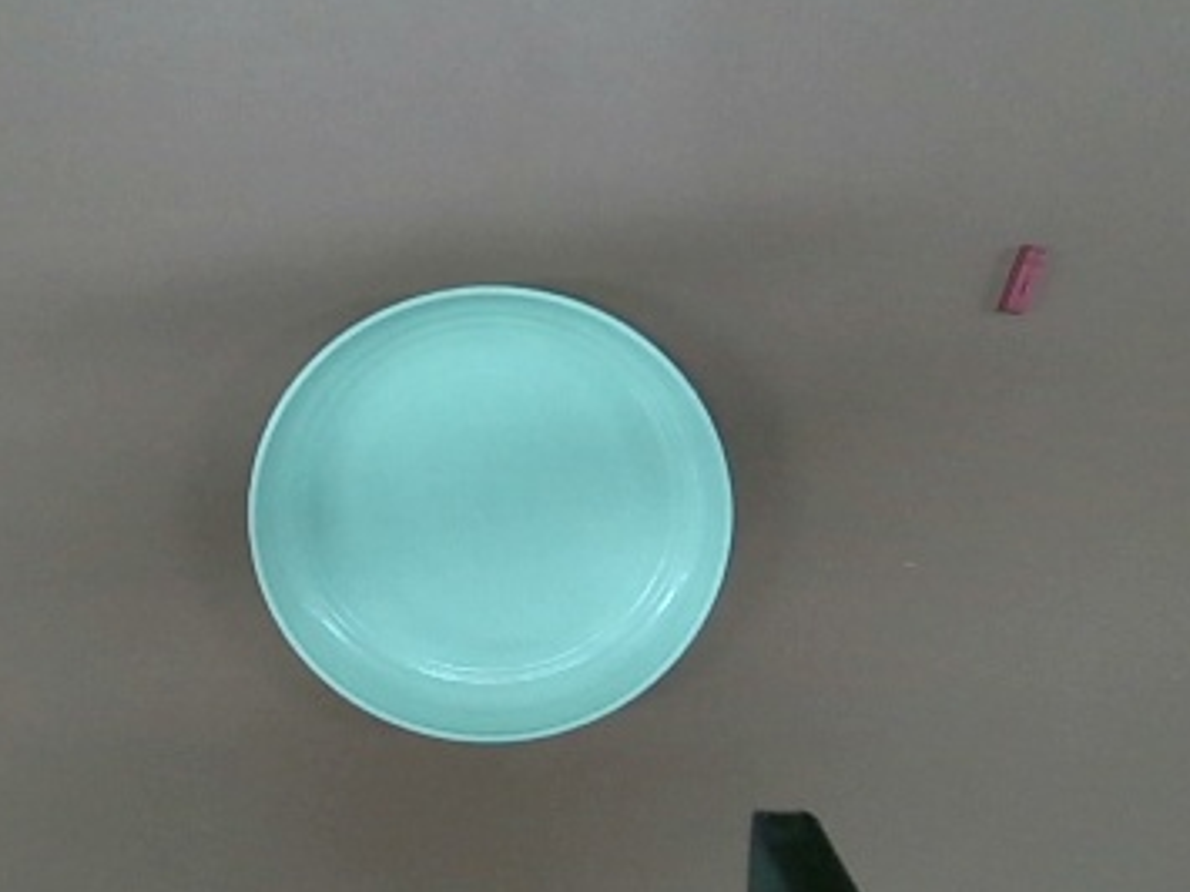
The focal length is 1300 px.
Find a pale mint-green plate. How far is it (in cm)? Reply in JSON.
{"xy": [491, 494], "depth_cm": 55.0}
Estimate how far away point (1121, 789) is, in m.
0.583
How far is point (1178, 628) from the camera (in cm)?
56.5
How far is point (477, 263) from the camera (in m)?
0.532
